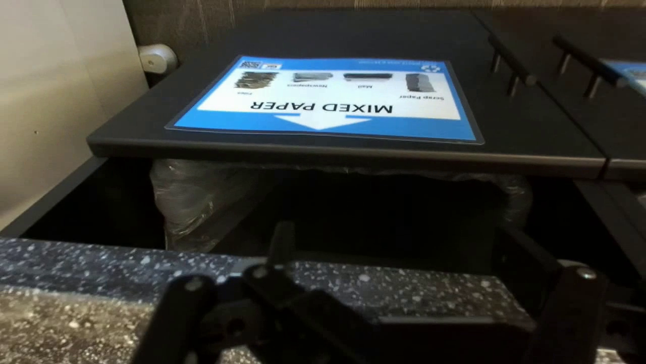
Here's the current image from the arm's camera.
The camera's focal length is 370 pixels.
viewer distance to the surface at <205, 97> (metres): 0.408
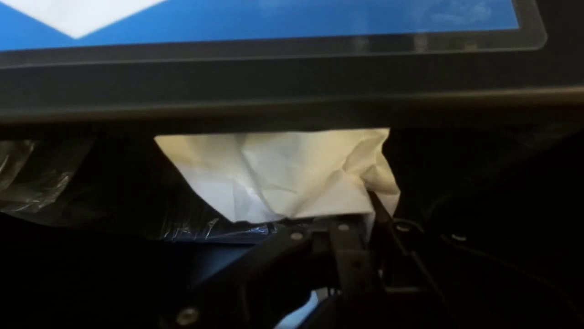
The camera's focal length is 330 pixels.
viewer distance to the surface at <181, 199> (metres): 0.491
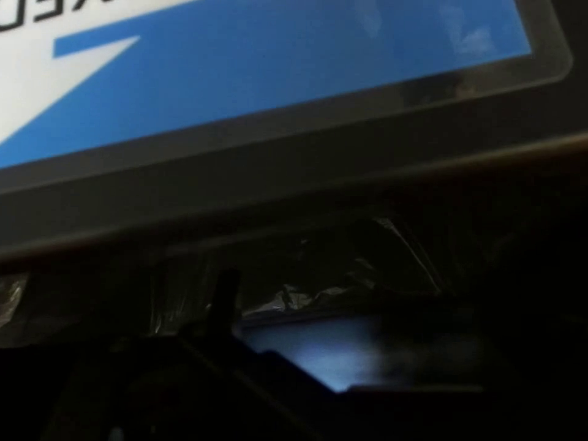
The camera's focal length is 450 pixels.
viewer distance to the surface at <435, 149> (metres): 0.098
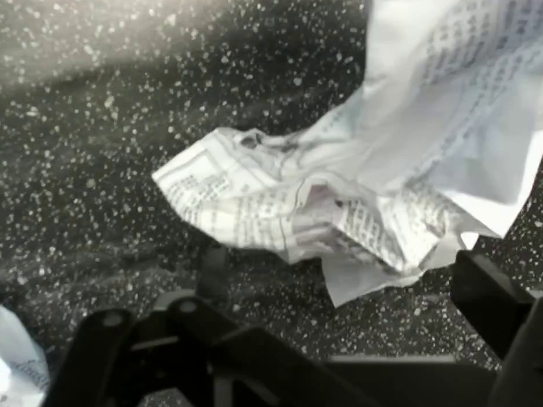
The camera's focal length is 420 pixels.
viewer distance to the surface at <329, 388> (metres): 0.076
